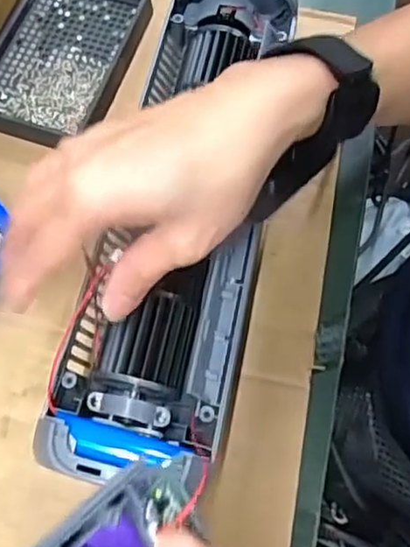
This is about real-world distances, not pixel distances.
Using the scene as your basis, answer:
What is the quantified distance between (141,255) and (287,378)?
133mm

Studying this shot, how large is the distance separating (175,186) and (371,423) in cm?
24.1

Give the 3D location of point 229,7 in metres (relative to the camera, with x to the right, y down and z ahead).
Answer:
(0.016, -0.173, 0.374)

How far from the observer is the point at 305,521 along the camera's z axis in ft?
1.135

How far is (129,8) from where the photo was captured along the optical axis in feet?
1.397

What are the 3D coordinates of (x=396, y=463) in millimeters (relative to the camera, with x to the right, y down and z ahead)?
(114, 109, 401)

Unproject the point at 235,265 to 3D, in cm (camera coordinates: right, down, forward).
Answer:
(1.6, -0.6, 32.9)

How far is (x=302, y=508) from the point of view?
1.143 ft

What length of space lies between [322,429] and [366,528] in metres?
0.090

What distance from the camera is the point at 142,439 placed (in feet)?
0.967

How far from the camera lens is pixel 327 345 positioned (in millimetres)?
373

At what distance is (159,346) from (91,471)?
0.069 m

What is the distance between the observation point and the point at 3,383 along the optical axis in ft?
1.184

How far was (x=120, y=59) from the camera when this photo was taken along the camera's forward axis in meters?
0.416

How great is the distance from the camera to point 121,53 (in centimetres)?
41.7

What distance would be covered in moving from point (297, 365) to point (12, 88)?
0.852 feet

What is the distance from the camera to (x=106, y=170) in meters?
0.241
